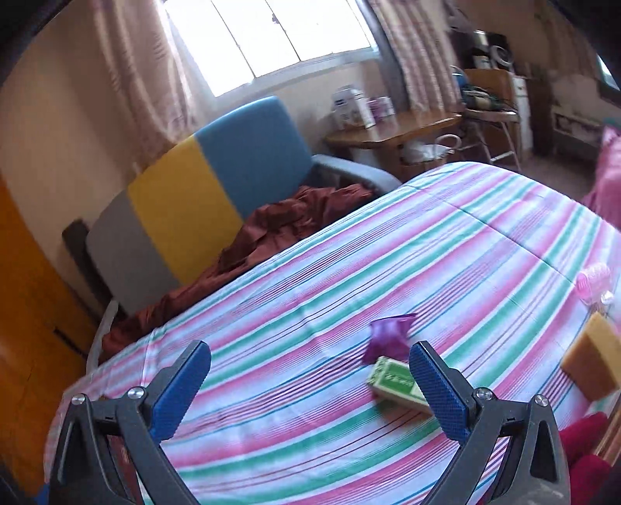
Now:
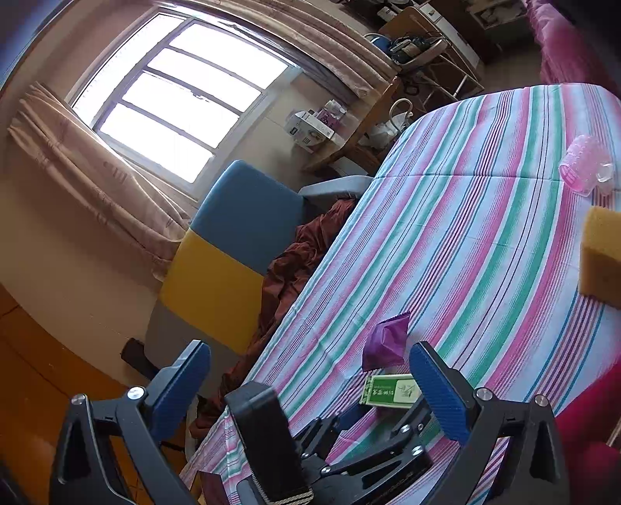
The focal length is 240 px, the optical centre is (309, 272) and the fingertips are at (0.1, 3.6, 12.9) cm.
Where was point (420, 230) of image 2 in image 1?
[443, 252]
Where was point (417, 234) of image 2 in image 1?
[440, 254]
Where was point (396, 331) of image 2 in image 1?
[404, 329]
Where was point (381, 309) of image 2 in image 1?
[385, 302]
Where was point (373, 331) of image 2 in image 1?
[382, 320]
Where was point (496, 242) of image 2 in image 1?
[510, 297]
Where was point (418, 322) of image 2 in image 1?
[423, 330]
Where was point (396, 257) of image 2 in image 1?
[413, 263]
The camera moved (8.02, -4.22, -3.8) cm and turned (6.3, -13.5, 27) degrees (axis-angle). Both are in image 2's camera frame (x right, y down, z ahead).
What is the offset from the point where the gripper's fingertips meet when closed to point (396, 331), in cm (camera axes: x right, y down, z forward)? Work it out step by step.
In image 1: (404, 329)
Lens distortion: small
With the camera's turn undone = (404, 329) rotated by (-6.3, 13.5, -27) degrees = (505, 294)
Shift in x = 505 − 396 = 109 px
Pixels from centre = 505 − 309 = 196 px
Depth = (focal length × move right − pixels from centre × move ahead) / shift = (240 × 8.02 − 196 × (-3.8)) / 109 = (1924.8 − (-744.8)) / 109 = 2669.6 / 109 = 24.5 cm
Right of the camera ≈ 9.6 cm
Down from the camera ≈ 6.5 cm
From the fingertips = (right, down, depth) − fingertips = (9.6, 6.5, 24.5) − (0.1, 3.6, 12.9) = (9.5, 2.9, 11.6) cm
Is that point where the fingertips would close? no
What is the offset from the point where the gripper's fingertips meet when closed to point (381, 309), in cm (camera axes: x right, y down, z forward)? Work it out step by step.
In image 1: (385, 302)
Lens distortion: small
With the camera's turn undone = (385, 302) rotated by (-6.3, 13.5, -27) degrees = (466, 276)
Shift in x = 466 − 381 = 85 px
Pixels from centre = 466 − 309 = 157 px
Depth = (focal length × move right − pixels from centre × move ahead) / shift = (240 × 8.02 − 157 × (-3.8)) / 85 = (1924.8 − (-596.6)) / 85 = 2521.4 / 85 = 29.7 cm
Right of the camera ≈ 9.3 cm
Down from the camera ≈ 4.7 cm
From the fingertips = (right, down, depth) − fingertips = (9.3, 4.7, 29.7) − (0.1, 3.6, 12.9) = (9.2, 1.1, 16.8) cm
Is that point where the fingertips would close? no
